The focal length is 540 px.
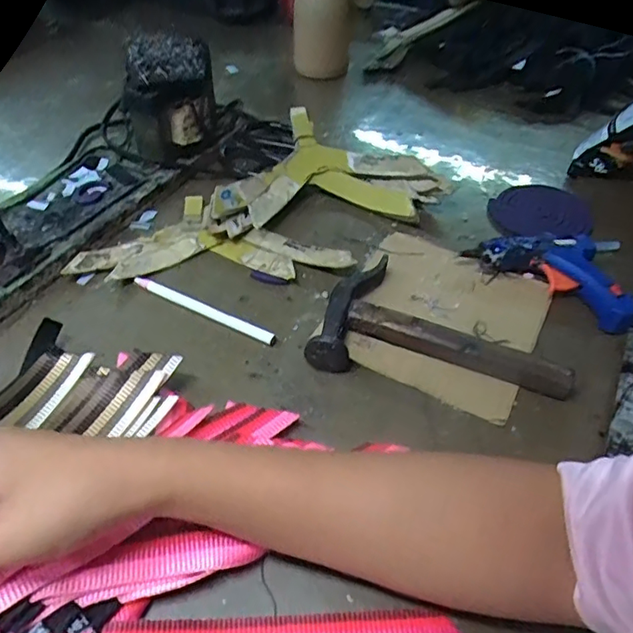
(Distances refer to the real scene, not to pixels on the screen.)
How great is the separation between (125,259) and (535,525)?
15.17 inches

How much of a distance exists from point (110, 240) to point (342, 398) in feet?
0.90

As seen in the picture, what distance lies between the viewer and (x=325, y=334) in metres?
0.39

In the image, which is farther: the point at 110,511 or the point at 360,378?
the point at 360,378

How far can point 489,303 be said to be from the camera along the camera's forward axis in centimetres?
44.8

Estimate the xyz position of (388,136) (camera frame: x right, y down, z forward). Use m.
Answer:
(0.098, -0.244, 0.726)

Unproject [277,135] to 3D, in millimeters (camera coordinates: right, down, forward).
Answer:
(-44, -205, 607)

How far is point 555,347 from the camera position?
0.42m

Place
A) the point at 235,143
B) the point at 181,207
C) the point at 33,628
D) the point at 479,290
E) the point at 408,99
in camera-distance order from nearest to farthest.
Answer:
the point at 33,628
the point at 479,290
the point at 181,207
the point at 235,143
the point at 408,99

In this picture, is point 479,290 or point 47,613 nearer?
point 47,613

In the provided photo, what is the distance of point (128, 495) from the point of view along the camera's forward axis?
245mm

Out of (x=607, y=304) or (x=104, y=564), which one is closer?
(x=104, y=564)

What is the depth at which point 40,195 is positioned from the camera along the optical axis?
51.9 centimetres

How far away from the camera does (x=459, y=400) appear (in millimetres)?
382

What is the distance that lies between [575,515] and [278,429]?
0.600 feet

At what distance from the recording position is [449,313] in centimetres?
44.1

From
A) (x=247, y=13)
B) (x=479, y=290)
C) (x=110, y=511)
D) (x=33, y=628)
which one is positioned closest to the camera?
(x=110, y=511)

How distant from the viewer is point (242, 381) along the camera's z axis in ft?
1.30

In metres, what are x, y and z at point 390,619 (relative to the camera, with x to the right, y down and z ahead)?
(0.039, 0.162, 0.287)

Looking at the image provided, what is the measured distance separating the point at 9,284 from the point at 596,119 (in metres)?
0.68

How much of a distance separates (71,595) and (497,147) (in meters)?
0.63

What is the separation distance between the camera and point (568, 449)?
0.36 m

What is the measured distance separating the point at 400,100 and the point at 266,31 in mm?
366
